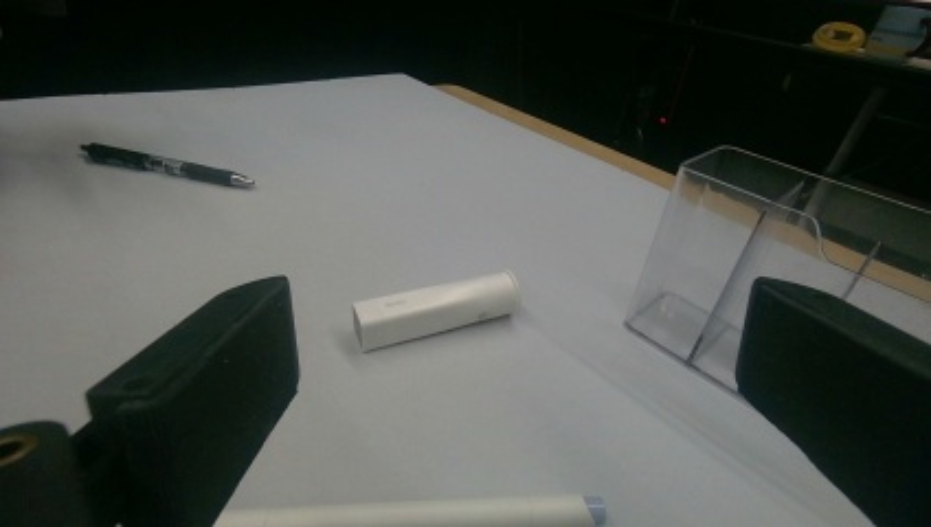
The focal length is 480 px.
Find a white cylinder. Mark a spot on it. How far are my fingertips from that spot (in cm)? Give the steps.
Where the fingertips would meet: pixel (503, 291), depth ≈ 11.2 cm
White cylinder: pixel (409, 315), depth ≈ 24.1 cm
Forward = object depth − fingertip depth = 24.1 − 11.2 = 12.9 cm
Right of the fingertips ≈ -3.7 cm
Down from the fingertips ≈ 2.0 cm
Distance = √(forward² + right² + down²) = √(12.9² + (-3.7)² + 2.0²) = 13.6 cm
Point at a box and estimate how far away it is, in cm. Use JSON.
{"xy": [760, 220], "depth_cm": 20.8}
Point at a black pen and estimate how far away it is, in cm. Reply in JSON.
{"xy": [104, 154], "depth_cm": 37.2}
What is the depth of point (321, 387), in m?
0.219
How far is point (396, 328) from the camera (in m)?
0.240
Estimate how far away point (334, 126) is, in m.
0.509
